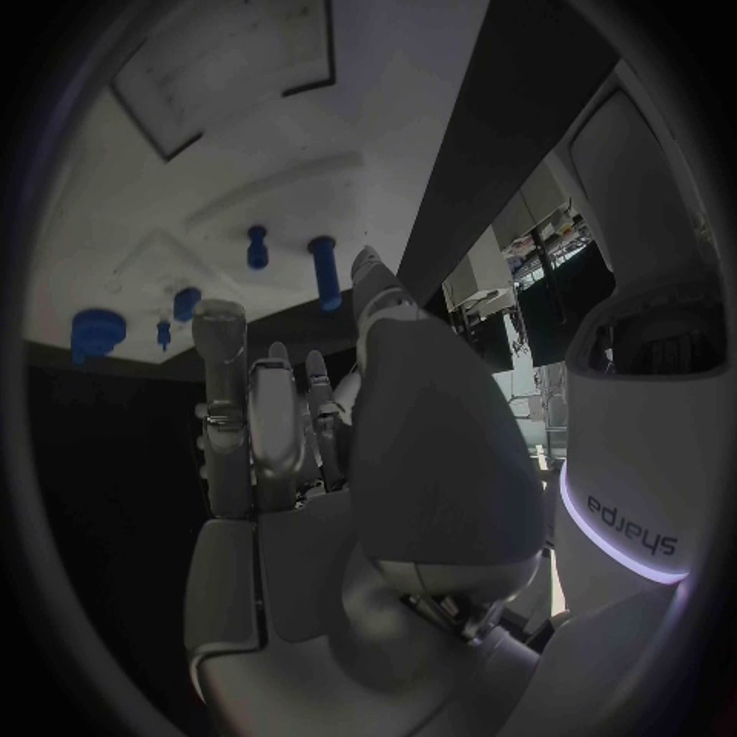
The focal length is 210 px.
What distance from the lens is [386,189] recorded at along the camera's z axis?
12.1 cm

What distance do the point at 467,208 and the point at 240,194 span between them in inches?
7.44

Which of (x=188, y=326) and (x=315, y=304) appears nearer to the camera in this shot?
(x=188, y=326)

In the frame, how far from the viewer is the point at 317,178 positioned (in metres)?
0.096

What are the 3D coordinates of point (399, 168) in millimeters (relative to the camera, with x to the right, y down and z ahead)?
(23, -102, 107)

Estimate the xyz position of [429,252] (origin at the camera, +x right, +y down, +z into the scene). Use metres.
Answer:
(0.081, -0.113, 0.231)

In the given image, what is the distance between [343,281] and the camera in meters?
0.231

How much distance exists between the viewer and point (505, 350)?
1.383 metres

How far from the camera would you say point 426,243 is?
0.682 ft

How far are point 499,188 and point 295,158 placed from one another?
0.174 m

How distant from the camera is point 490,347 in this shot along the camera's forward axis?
4.951ft

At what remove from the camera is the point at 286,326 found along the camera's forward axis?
0.311 m

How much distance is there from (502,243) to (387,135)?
113.1 cm

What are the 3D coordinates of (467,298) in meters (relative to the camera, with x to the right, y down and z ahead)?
(0.811, -0.432, 1.461)

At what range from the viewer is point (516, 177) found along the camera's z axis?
123 millimetres

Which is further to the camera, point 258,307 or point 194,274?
point 258,307

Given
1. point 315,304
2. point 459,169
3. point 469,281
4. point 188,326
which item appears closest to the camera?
point 459,169

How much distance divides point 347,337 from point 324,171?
1.370 feet

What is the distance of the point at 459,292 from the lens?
59.23 inches

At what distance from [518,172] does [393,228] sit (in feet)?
0.402

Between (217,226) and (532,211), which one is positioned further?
(532,211)

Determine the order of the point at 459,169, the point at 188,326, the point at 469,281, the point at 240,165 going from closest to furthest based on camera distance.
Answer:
the point at 240,165, the point at 459,169, the point at 188,326, the point at 469,281

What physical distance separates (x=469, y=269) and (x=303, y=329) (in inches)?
56.80
